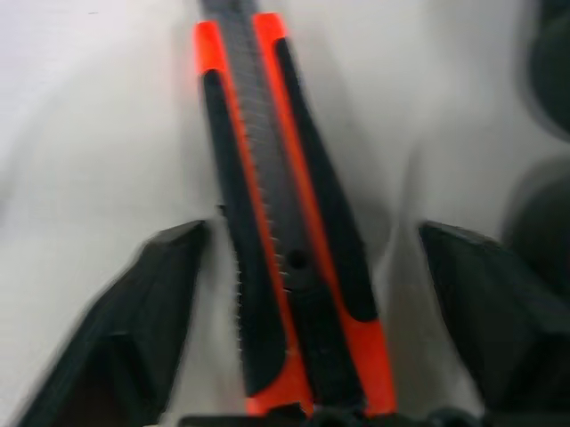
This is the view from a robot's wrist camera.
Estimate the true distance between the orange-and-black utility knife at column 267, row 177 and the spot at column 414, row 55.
2.7 inches or so.
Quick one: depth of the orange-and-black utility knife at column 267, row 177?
The orange-and-black utility knife at column 267, row 177 sits about 3.5 inches away.
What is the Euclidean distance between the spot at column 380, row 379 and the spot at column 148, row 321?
It's about 2.0 inches.
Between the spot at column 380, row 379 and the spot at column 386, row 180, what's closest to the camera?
The spot at column 380, row 379 sits closer.
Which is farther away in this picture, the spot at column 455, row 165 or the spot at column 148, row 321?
I'd go with the spot at column 455, row 165.
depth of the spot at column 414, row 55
The spot at column 414, row 55 sits about 4.4 inches away.
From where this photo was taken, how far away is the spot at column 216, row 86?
Approximately 3.9 inches.
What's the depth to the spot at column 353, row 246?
Estimated at 3.4 inches.
